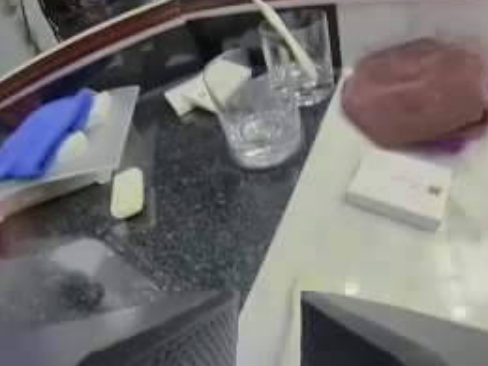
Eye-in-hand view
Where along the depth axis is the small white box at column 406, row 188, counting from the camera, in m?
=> approximately 0.200 metres
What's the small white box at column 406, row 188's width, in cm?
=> approximately 7.1 centimetres
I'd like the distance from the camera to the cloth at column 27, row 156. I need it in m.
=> approximately 0.259 metres
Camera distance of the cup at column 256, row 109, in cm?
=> approximately 23.6 centimetres
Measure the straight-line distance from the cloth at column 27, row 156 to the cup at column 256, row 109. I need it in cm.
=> approximately 26.5 centimetres
